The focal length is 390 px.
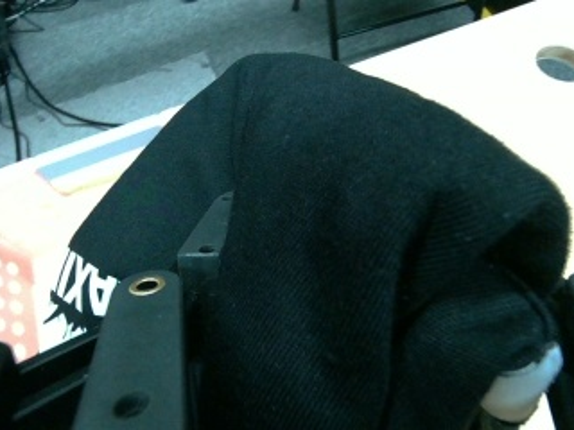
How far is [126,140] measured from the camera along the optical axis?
254mm

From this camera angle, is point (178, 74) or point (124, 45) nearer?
point (178, 74)

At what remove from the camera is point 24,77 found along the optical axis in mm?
1328

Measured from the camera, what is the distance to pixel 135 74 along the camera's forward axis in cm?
129.3

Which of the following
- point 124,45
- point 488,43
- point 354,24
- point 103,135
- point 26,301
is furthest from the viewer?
point 124,45

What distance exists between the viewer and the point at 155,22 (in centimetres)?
139.9

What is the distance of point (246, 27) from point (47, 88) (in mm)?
668

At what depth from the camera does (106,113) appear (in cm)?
122.5

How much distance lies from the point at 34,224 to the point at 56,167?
5.5 centimetres

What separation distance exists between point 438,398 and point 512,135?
1.066 ft

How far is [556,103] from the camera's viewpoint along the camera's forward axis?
1.076 feet

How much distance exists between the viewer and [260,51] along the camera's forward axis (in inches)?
50.25

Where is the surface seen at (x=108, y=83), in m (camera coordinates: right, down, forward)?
(-0.565, -0.420, 1.285)

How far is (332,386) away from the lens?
63mm

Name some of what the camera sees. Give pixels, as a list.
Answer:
- black cloth [334, 233]

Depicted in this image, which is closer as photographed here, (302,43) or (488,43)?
(488,43)

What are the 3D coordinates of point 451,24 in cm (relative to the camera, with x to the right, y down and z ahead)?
(53.0, -61.7, 121.1)

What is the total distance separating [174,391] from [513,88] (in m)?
0.390
